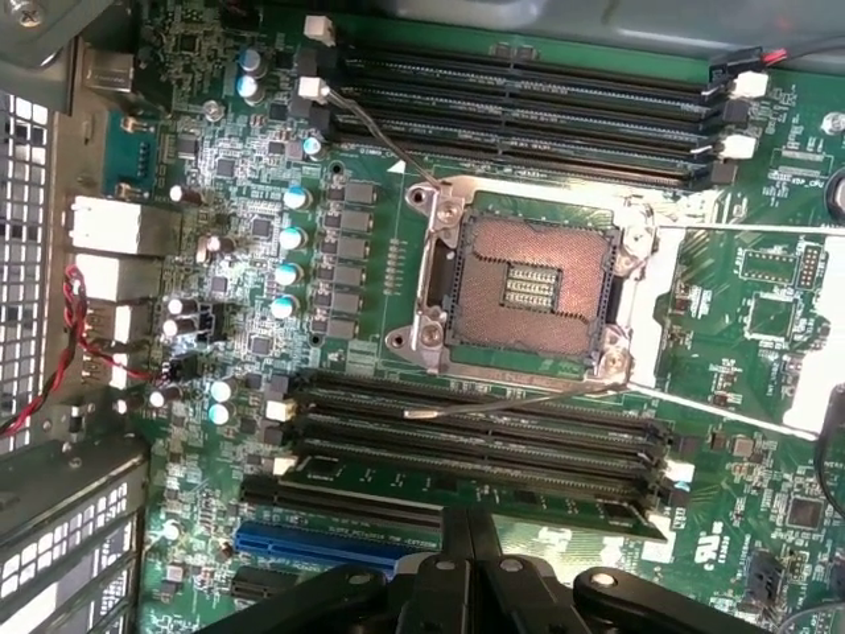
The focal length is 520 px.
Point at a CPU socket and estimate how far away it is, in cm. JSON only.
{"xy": [528, 279], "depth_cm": 20.0}
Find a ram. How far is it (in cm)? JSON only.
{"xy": [503, 492], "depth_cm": 19.9}
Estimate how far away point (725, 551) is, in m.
0.207
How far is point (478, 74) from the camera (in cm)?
19.1
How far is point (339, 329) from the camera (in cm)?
20.0
